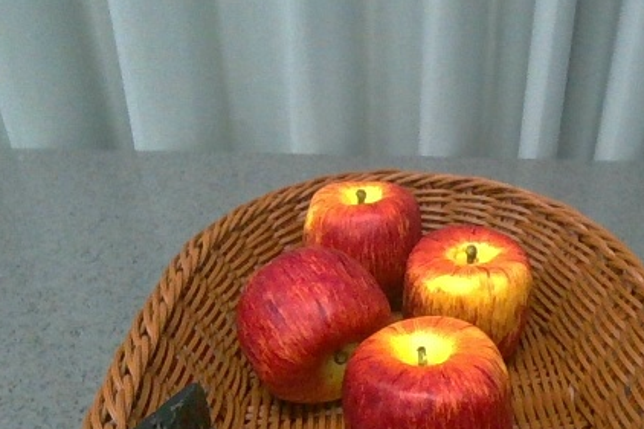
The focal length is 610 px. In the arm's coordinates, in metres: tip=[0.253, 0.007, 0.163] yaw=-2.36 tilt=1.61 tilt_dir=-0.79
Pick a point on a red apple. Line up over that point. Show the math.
Red apple: pixel (469, 272)
Spot straight below the gripper: below the image
Offset right in the image ≈ 0.025 m
Offset up in the image ≈ 0.173 m
Image right, in the arm's axes = (cos(yaw), sin(yaw)) = (cos(-2.36), sin(-2.36)) = (-0.710, -0.704)
Image up, in the arm's axes = (-sin(yaw), cos(yaw)) = (0.704, -0.710)
Move = offset right · image right + offset up · image up = 0.025 · (-0.710, -0.704) + 0.173 · (0.704, -0.710) = (0.104, -0.140) m
New position = tip + move = (0.253, 0.007) + (0.104, -0.140) = (0.357, -0.133) m
Length of the move = √(0.104² + (-0.140)²) = 0.174 m
Lined up to begin with (within 0.02 m)? 0.174 ≥ 0.02, so no
